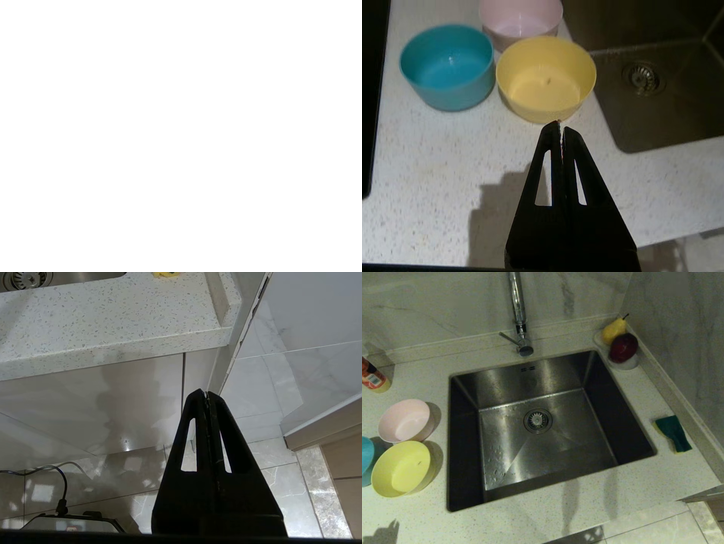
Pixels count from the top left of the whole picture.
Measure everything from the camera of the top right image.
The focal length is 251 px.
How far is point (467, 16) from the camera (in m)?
0.40
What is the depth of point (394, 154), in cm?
29.2
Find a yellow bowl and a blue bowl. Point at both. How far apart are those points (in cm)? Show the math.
Yellow bowl: pixel (545, 79), depth ≈ 34.8 cm
Blue bowl: pixel (447, 65), depth ≈ 35.0 cm
Gap across the image ≈ 13.9 cm
Depth gap = 35.0 − 34.8 = 0.2 cm
Distance = √(gap across the image² + depth gap²) = √(13.9² + 0.2²) = 13.9 cm
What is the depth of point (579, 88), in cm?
33.1
